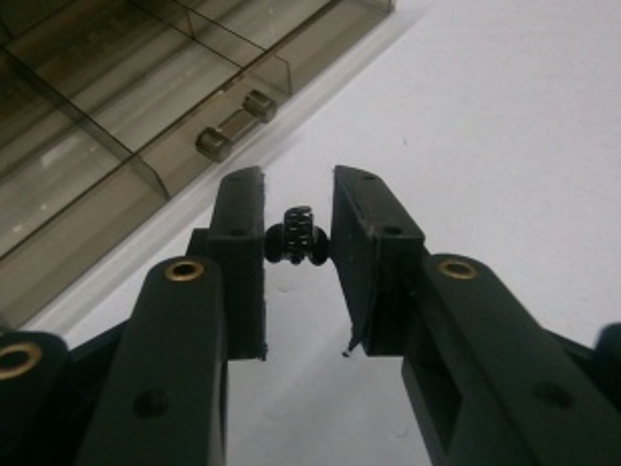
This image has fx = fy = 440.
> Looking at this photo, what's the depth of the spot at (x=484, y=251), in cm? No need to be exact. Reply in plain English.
The spot at (x=484, y=251) is at a depth of 15 centimeters.
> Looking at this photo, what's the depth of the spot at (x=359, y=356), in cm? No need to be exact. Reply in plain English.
The spot at (x=359, y=356) is at a depth of 14 centimeters.
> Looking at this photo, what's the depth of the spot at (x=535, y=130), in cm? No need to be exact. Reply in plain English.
The spot at (x=535, y=130) is at a depth of 18 centimeters.
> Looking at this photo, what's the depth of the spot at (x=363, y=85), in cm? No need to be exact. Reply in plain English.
The spot at (x=363, y=85) is at a depth of 20 centimeters.
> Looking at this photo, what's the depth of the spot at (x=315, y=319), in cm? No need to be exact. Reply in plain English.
The spot at (x=315, y=319) is at a depth of 14 centimeters.
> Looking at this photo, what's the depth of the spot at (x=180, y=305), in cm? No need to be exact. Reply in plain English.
The spot at (x=180, y=305) is at a depth of 7 centimeters.
